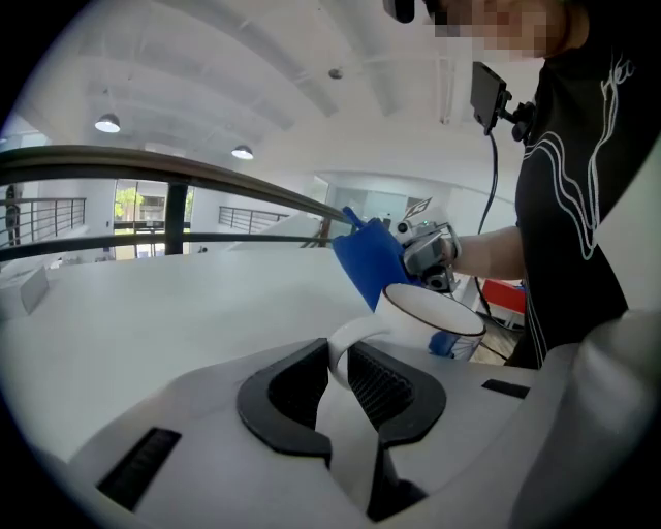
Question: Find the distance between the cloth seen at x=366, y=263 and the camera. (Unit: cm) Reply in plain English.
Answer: The cloth seen at x=366, y=263 lies at roughly 13.8 cm from the camera.

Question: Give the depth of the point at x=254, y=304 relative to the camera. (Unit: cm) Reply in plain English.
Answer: From the lens, the point at x=254, y=304 is about 21.7 cm away.

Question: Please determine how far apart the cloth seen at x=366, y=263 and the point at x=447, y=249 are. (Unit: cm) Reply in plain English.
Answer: The segment joining the cloth seen at x=366, y=263 and the point at x=447, y=249 has a length of 16.5 cm.

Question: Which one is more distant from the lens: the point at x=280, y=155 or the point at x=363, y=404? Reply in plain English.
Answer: Of the point at x=280, y=155 and the point at x=363, y=404, the more remote from the camera is the point at x=280, y=155.

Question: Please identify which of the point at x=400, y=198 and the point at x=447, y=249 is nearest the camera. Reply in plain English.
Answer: Of the two, the point at x=400, y=198 and the point at x=447, y=249, the one nearest the camera is the point at x=447, y=249.

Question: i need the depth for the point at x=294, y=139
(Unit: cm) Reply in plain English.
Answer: The point at x=294, y=139 appears at a camera distance of 358.1 cm.

